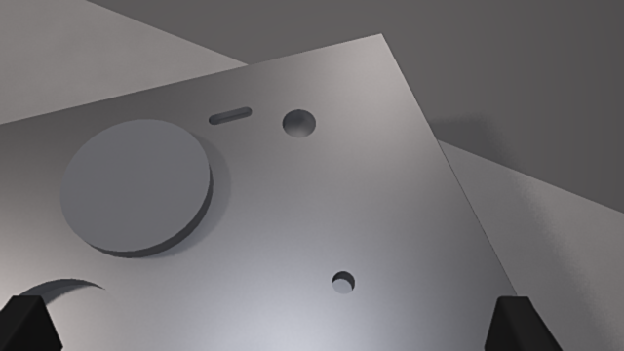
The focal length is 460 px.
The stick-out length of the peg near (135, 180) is 7 millimetres.
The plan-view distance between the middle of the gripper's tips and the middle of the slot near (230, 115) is 82 millimetres.
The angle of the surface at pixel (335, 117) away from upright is 90°.
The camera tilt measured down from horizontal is 63°.
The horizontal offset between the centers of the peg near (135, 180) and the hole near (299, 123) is 58 millimetres.
